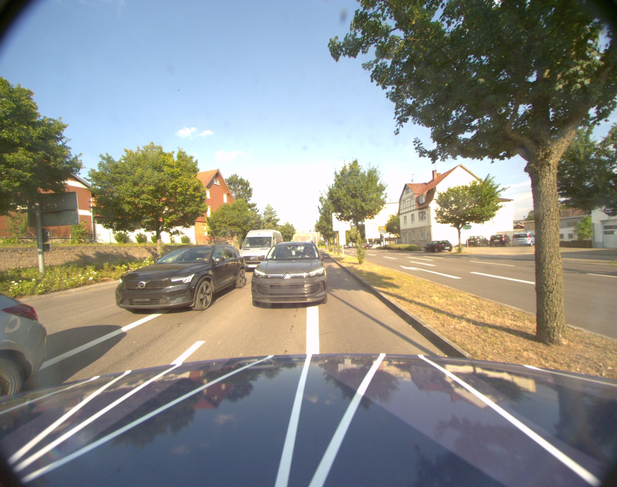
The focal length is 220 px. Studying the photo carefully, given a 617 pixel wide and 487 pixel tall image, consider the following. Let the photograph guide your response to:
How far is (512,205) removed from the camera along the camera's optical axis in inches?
2666

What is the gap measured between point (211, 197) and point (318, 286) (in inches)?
1404

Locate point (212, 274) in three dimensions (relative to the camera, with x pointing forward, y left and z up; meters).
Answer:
(5.82, 2.60, -0.78)

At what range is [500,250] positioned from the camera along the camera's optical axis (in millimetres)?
22636

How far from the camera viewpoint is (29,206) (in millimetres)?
9348

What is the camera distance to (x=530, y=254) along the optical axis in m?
17.6

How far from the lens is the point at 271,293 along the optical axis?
4.58 metres

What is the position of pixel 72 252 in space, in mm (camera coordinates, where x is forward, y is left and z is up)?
(16675, 18238, -507)

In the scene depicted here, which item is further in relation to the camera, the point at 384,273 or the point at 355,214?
the point at 355,214

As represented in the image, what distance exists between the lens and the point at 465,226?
21.2m

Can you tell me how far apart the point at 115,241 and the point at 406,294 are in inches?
1112

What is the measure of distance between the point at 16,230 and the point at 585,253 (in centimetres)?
4202

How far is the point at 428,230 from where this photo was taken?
33.5 metres

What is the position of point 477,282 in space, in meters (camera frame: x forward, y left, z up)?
(8.05, -6.25, -1.37)

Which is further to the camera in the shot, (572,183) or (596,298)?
(572,183)

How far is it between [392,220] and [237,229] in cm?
4098

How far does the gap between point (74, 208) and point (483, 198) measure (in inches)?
1088

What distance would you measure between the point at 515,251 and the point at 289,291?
26130 millimetres

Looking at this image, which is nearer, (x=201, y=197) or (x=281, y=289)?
(x=281, y=289)

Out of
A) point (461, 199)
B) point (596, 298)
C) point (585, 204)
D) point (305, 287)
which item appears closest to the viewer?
point (305, 287)

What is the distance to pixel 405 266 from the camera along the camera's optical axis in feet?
45.3

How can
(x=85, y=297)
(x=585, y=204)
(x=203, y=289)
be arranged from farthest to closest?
(x=585, y=204)
(x=85, y=297)
(x=203, y=289)

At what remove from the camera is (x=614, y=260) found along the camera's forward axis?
482 inches
